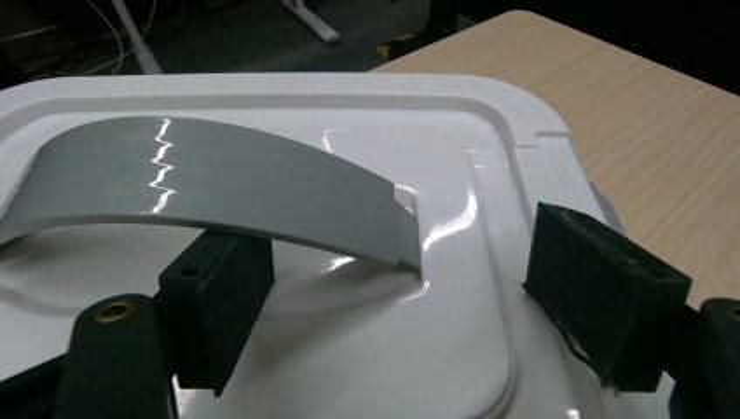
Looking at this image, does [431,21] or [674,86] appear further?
[431,21]

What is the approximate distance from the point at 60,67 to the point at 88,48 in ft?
0.539

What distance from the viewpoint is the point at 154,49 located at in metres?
1.728

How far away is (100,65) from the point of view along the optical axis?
1.621m

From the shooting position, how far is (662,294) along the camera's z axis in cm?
6.5

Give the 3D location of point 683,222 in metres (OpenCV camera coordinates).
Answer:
(0.228, 0.009, 0.274)

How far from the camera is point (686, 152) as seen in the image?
319 mm

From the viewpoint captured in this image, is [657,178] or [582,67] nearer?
[657,178]

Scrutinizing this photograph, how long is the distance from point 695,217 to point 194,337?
343 mm

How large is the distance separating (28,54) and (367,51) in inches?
58.92

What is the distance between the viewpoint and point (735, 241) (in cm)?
26.2

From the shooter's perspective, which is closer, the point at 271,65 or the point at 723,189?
the point at 723,189

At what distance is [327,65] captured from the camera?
5.307ft

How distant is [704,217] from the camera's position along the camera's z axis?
0.276 m

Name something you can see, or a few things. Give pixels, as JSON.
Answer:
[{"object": "box lid", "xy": [367, 131]}]

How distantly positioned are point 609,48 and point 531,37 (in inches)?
3.40

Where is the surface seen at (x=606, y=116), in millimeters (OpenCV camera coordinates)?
(221, -88, 352)

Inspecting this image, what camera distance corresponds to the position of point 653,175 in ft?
0.995
